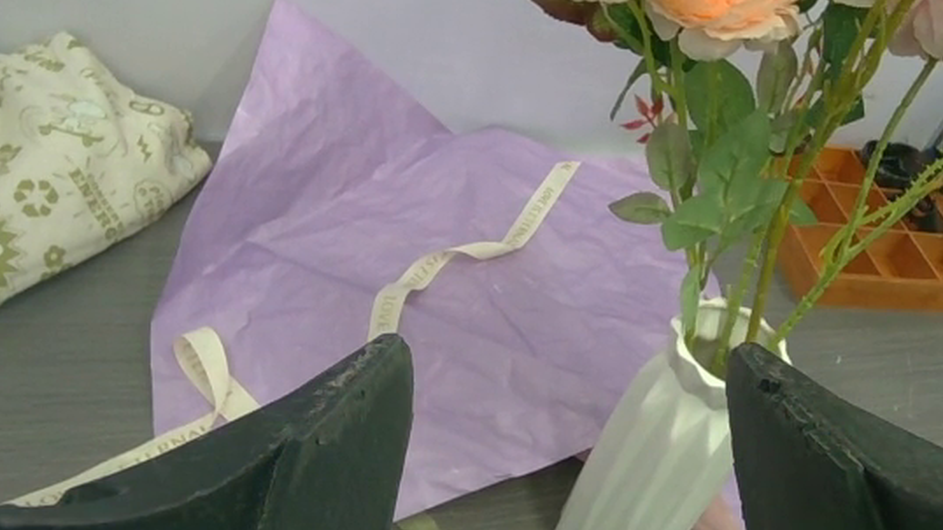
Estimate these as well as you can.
Input: Tell me the sideways offset of the vase relative to the end effector. (Unit: m) Round it.
Output: right 0.05 m
